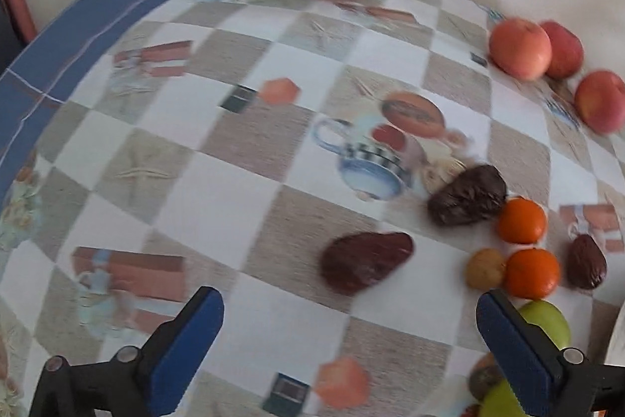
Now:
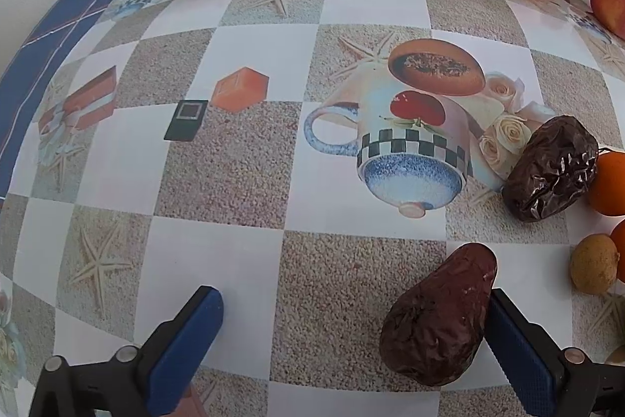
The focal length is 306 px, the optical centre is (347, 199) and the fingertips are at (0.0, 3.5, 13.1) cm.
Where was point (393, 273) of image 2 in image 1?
[340, 228]
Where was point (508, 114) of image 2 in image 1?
[453, 157]
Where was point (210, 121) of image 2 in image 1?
[254, 105]
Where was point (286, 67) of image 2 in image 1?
[312, 86]
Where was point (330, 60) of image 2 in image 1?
[342, 90]
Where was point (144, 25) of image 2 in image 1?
[219, 17]
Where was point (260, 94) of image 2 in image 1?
[291, 99]
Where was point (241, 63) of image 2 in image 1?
[285, 74]
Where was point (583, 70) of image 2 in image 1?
[532, 143]
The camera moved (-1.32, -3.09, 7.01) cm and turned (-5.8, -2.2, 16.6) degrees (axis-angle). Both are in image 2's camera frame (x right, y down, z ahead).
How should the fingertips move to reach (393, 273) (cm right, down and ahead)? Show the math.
Match in image 1: (340, 228)
Lens distortion: small
Corrected for the turn = (340, 228) rotated by (5.8, 2.2, -16.6) degrees = (356, 196)
Parallax in y = 196 − 273 = -77 px
Pixels from centre = 196 − 199 = -3 px
Depth = (focal length × move down − pixels from centre × move ahead) ÷ parallax = (306 × (-3.09) − (-3) × 7.01) ÷ (-77) = (-945.54 − (-21.03)) ÷ (-77) = -924.51 ÷ (-77) = 12.0 cm
Right of the camera = (x − centre x) × depth ÷ focal length = (393 − 347) × 12.0 ÷ 306 = 1.8 cm
Down from the camera = (y − centre y) × depth ÷ focal length = (273 − 199) × 12.0 ÷ 306 = 2.9 cm
Offset = (right, down, depth) − fingertips = (1.8, 2.9, 12.0) − (0.0, 3.5, 13.1) = (1.8, -0.6, -1.1) cm
Is that point where the fingertips would close? yes
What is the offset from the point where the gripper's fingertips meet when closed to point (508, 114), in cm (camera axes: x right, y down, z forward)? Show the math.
Match in image 1: (453, 157)
Lens distortion: too large to triangulate
Depth by eye ≈ 14.2 cm
Right of the camera ≈ 8.6 cm
Down from the camera ≈ -4.5 cm
Offset = (right, down, depth) − fingertips = (8.6, -4.5, 14.2) − (0.0, 3.5, 13.1) = (8.6, -8.0, 1.1) cm
Is that point where the fingertips would close? no
